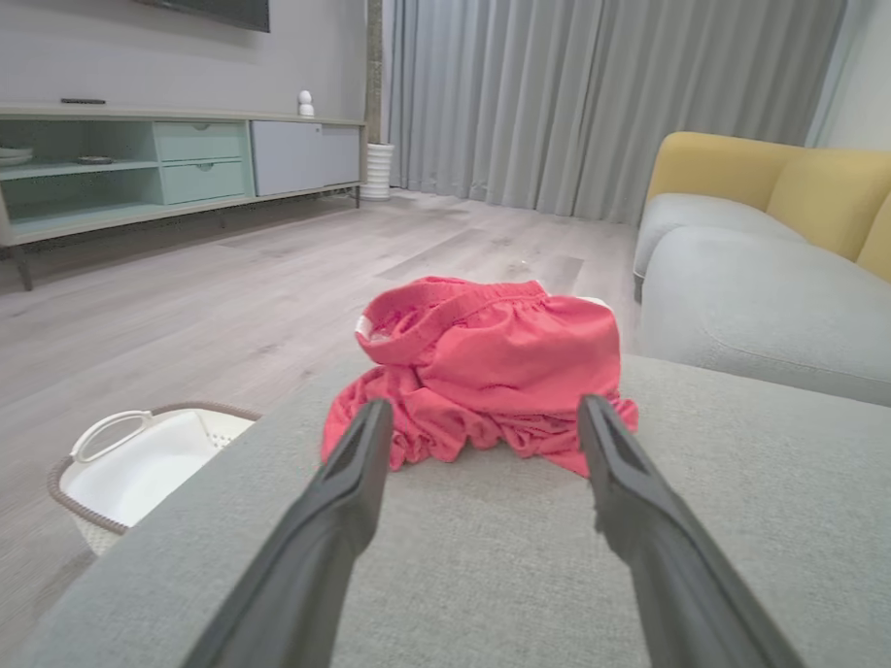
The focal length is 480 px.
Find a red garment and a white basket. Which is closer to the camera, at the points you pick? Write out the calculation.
Red garment: pixel (494, 352), depth ≈ 29.9 cm
White basket: pixel (109, 482), depth ≈ 61.7 cm
Compare the depths: 29.9 < 61.7
Closer to the camera: red garment
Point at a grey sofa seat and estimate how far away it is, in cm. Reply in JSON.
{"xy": [766, 309], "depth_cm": 77.3}
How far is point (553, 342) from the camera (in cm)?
30.9
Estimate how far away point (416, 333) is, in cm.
31.7
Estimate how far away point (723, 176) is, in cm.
262.9
